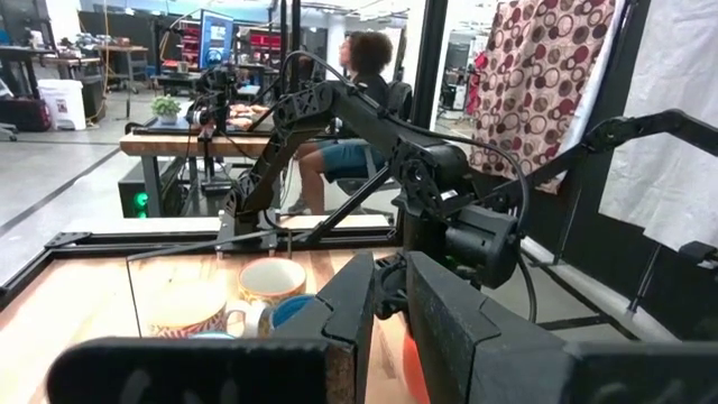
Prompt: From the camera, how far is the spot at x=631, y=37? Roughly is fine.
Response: 204 cm from the camera.

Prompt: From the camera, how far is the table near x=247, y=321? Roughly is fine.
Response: 40 cm from the camera.

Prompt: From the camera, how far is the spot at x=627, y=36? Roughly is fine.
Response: 206 cm from the camera.

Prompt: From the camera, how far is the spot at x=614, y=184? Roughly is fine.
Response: 223 cm from the camera.

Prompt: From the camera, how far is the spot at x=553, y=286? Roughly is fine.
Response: 243 cm from the camera.

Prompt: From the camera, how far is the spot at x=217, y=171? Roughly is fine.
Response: 296 cm from the camera.

